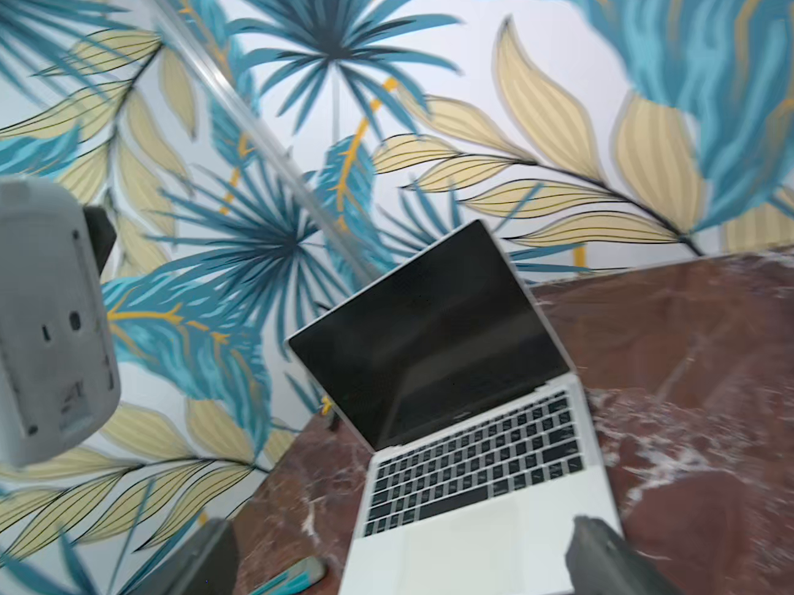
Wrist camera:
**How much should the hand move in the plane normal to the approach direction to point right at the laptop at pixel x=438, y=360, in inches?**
2 inches right, 8 inches down.

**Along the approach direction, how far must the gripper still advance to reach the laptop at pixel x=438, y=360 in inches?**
15 inches.

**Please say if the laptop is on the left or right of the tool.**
Right.

